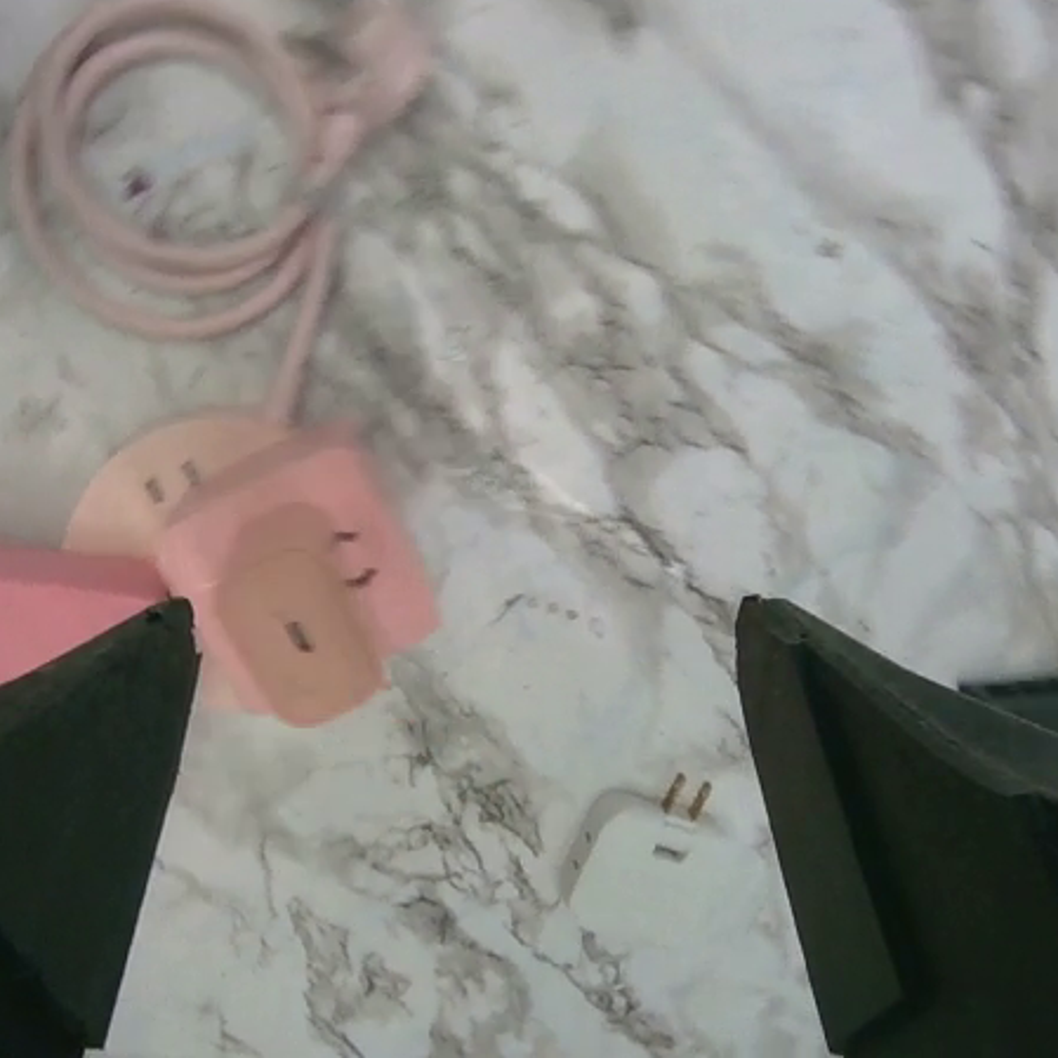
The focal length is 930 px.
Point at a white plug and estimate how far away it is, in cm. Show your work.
Pixel: (649, 868)
Edge pixels: (569, 903), (720, 831)
Apparent size = √((720 − 569)² + (903 − 831)²) = 167 px
Actual size ≈ 7.1 cm
Distance from the camera = focal length × actual size / apparent size = 930 × 7.1 / 167 = 39.5 cm
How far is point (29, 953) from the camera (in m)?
0.095
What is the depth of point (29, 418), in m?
0.309
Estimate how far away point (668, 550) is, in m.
0.360
